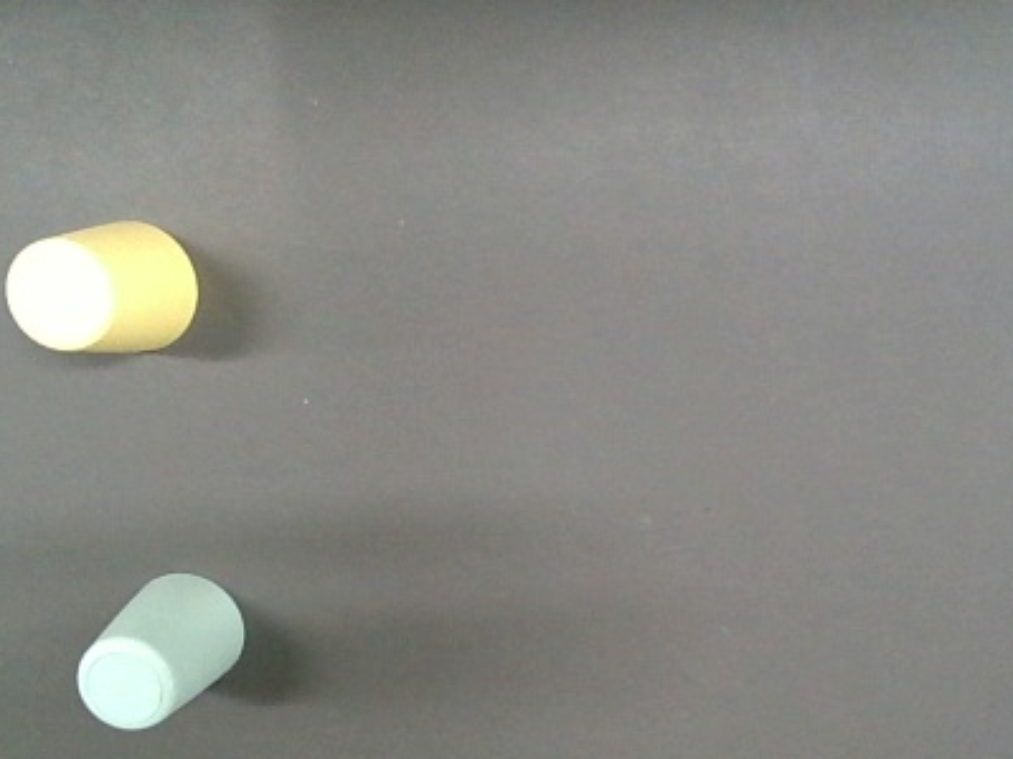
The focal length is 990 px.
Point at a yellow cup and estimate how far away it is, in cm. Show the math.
Pixel: (112, 288)
Edges: (6, 286), (196, 286)
Apparent span = 196 - 6 = 190 px
Actual span ≈ 10.2 cm
Distance = focal length * actual span / apparent span = 990 * 10.2 / 190 = 53.1 cm
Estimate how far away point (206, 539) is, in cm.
61.3
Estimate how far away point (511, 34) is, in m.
0.536
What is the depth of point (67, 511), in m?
0.612
